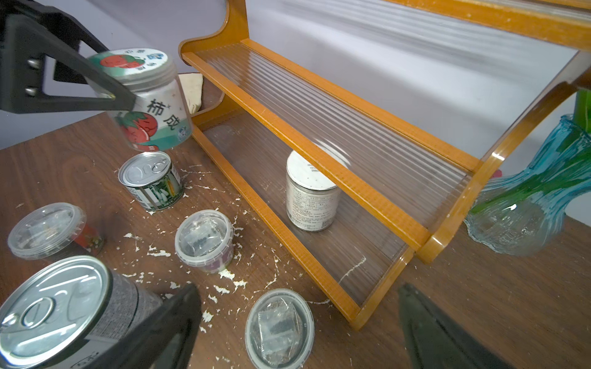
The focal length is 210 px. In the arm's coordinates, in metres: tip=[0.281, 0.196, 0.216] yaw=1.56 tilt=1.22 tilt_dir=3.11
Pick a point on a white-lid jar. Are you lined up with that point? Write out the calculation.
White-lid jar: at (311, 195)
Spot straight below the gripper: (290, 344)
Offset right in the image ≈ 0.022 m
Offset up in the image ≈ 0.139 m
Image right, in the arm's axes = (cos(yaw), sin(yaw)) = (cos(1.56), sin(1.56)) = (0.011, 1.000)
Image up, in the arm's axes = (-sin(yaw), cos(yaw)) = (-1.000, 0.011)
Move = offset right × image right + offset up × image up = 0.022 × (0.011, 1.000) + 0.139 × (-1.000, 0.011) = (-0.139, 0.024) m
New position = tip + move = (0.281, 0.196) + (-0.139, 0.024) = (0.142, 0.220) m
Length of the move = √((-0.139)² + 0.024²) = 0.141 m
Lined up (within 0.02 m)? 0.141 ≥ 0.02, so no
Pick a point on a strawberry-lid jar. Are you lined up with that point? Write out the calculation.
Strawberry-lid jar: at (153, 105)
Spot straight below the gripper: (290, 344)
Offset right in the image ≈ -0.153 m
Offset up in the image ≈ 0.173 m
Image right, in the arm's axes = (cos(yaw), sin(yaw)) = (cos(1.56), sin(1.56)) = (0.011, 1.000)
Image up, in the arm's axes = (-sin(yaw), cos(yaw)) = (-1.000, 0.011)
Move = offset right × image right + offset up × image up = -0.153 × (0.011, 1.000) + 0.173 × (-1.000, 0.011) = (-0.175, -0.151) m
New position = tip + move = (0.281, 0.196) + (-0.175, -0.151) = (0.106, 0.045) m
Length of the move = √((-0.175)² + (-0.151)²) = 0.231 m
Lined up (within 0.02 m)? 0.231 ≥ 0.02, so no
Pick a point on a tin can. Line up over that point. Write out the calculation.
Tin can: at (150, 178)
Spot straight below the gripper: (290, 344)
Offset right in the image ≈ -0.225 m
Offset up in the image ≈ 0.193 m
Image right, in the arm's axes = (cos(yaw), sin(yaw)) = (cos(1.56), sin(1.56)) = (0.011, 1.000)
Image up, in the arm's axes = (-sin(yaw), cos(yaw)) = (-1.000, 0.011)
Move = offset right × image right + offset up × image up = -0.225 × (0.011, 1.000) + 0.193 × (-1.000, 0.011) = (-0.195, -0.223) m
New position = tip + move = (0.281, 0.196) + (-0.195, -0.223) = (0.086, -0.027) m
Length of the move = √((-0.195)² + (-0.223)²) = 0.296 m
Lined up before the move (within 0.02 m)? 0.296 ≥ 0.02, so no
